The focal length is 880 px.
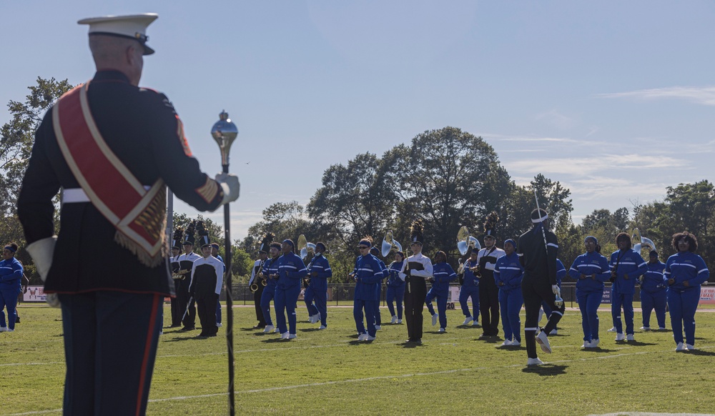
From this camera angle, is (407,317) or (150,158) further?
(407,317)

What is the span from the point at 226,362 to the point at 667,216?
2885 inches

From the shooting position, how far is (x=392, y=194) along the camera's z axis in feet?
251

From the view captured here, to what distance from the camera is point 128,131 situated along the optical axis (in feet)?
12.7

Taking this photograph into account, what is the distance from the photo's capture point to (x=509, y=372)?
38.2 ft

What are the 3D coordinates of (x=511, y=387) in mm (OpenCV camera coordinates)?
(1747, 2039, 9930)

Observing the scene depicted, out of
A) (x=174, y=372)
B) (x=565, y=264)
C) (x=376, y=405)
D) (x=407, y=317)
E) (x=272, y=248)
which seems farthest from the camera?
(x=565, y=264)

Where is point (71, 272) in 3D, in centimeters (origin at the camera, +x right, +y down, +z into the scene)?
(-125, 28, 382)

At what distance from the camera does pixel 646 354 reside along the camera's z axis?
14.5 metres

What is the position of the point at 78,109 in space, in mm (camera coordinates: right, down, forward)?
(-1257, -443, 3943)

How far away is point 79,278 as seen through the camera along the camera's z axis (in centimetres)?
380

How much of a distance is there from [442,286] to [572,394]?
14.4 m

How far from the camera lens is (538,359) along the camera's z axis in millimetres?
12703

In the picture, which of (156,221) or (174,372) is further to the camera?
(174,372)

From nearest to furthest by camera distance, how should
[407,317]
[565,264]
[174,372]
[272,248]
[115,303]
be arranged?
[115,303], [174,372], [407,317], [272,248], [565,264]

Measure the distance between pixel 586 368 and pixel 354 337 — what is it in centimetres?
842

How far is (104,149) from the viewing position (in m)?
3.85

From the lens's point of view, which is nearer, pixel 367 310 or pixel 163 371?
pixel 163 371

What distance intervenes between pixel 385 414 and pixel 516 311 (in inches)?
304

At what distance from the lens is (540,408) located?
8.30m

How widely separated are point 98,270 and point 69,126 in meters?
0.67

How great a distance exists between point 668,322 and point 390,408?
19.7 metres

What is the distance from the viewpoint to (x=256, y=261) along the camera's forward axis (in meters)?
25.3
